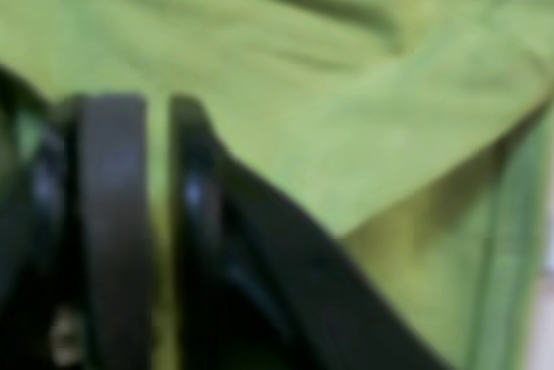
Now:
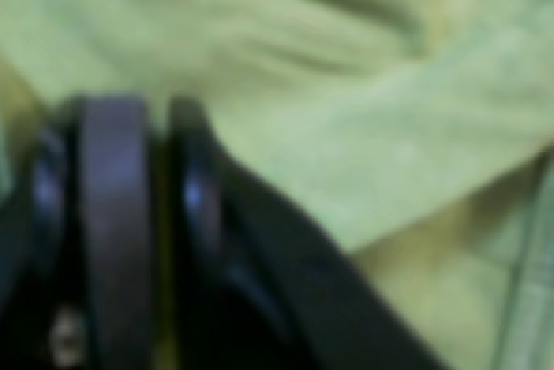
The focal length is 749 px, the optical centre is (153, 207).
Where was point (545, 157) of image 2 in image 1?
[508, 137]
